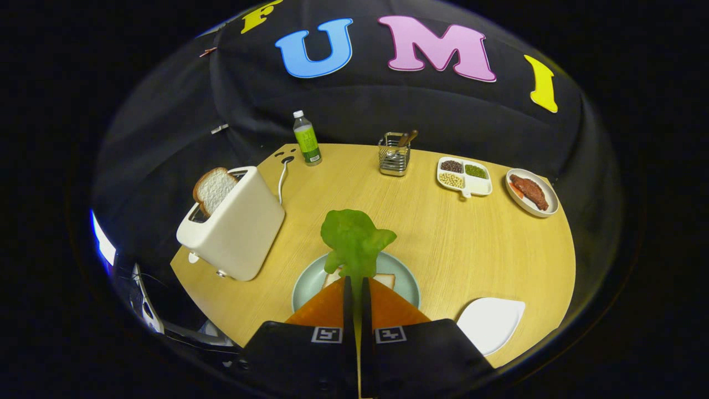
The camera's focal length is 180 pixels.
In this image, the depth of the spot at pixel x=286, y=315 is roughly 9.5 inches.
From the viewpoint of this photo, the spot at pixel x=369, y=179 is 19.5 inches away.
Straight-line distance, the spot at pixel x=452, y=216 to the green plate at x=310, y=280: 12.7 inches.
